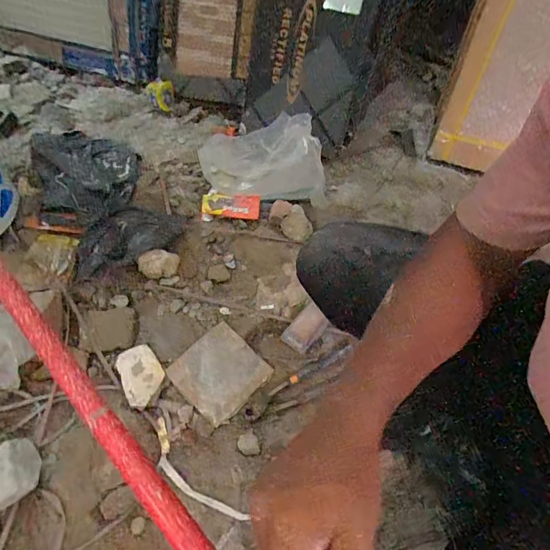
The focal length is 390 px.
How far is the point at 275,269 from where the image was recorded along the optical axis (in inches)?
31.47

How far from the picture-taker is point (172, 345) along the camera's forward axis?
2.315ft

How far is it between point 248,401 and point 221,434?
6.7cm

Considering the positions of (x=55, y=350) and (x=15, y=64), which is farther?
(x=15, y=64)

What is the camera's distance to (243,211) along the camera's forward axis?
87.2 cm

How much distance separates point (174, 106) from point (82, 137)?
243 millimetres

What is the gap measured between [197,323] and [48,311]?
0.871 ft

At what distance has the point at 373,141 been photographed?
1.041 meters

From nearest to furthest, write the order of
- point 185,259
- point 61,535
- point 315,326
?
point 61,535
point 315,326
point 185,259

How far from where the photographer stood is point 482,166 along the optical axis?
97.6cm

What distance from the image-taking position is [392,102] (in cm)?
103.6

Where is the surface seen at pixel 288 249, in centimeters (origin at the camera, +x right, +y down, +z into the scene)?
(2.8, -5.3, 82.4)

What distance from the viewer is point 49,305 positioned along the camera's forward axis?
70.8cm

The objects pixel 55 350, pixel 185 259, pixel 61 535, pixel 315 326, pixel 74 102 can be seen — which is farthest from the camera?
pixel 74 102

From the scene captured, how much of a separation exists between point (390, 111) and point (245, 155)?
0.427 meters

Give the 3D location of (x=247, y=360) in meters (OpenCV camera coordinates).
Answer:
(-0.049, 0.153, 0.696)

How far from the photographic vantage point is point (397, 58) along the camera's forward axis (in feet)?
3.209

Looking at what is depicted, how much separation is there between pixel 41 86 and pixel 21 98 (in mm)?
85

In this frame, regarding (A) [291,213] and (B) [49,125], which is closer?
(A) [291,213]

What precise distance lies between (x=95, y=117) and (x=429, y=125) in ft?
2.884

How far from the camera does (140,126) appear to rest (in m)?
1.034

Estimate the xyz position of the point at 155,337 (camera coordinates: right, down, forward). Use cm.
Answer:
(-21.8, 11.4, 71.5)
